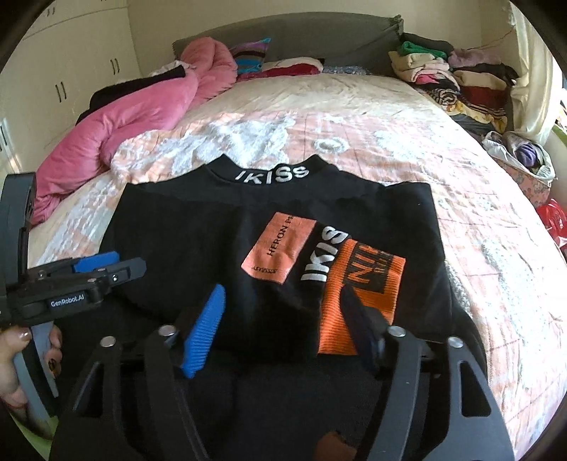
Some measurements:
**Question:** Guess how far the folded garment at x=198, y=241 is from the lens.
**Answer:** Approximately 19 cm.

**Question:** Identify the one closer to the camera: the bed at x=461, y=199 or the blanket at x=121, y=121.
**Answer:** The bed.

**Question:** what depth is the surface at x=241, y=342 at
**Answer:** Approximately 13 cm.

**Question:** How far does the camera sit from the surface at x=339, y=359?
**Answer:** Approximately 12 cm.

